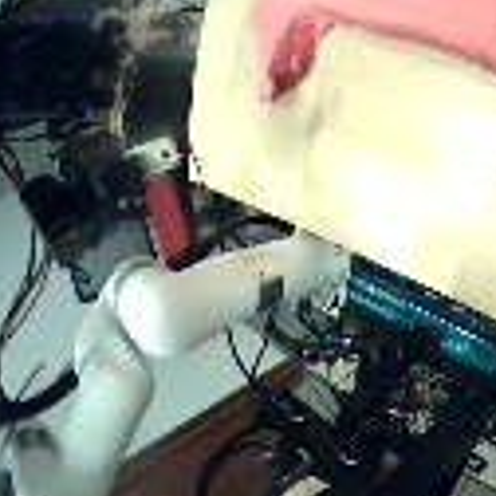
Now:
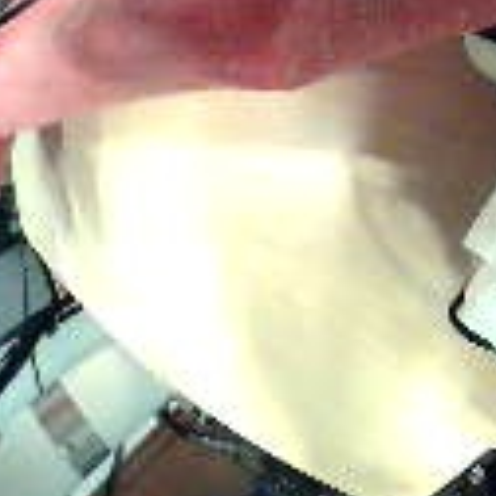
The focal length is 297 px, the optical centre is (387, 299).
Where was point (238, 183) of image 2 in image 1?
[456, 121]
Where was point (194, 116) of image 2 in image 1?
[440, 98]
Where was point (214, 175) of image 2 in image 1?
[446, 118]
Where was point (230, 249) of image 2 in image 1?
[446, 145]
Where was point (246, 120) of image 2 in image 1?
[463, 102]
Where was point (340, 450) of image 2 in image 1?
[472, 250]
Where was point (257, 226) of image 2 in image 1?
[461, 135]
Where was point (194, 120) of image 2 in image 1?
[440, 100]
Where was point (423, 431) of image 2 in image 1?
out of view
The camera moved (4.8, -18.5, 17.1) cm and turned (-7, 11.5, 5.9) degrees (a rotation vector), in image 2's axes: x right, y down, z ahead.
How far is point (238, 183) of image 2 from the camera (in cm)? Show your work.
Match in image 1: (456, 121)
Lens distortion: too large to triangulate
Depth by eye ≈ 9.1 cm
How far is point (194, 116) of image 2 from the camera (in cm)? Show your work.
Match in image 1: (440, 98)
Lens distortion: too large to triangulate
Depth by eye ≈ 8.3 cm
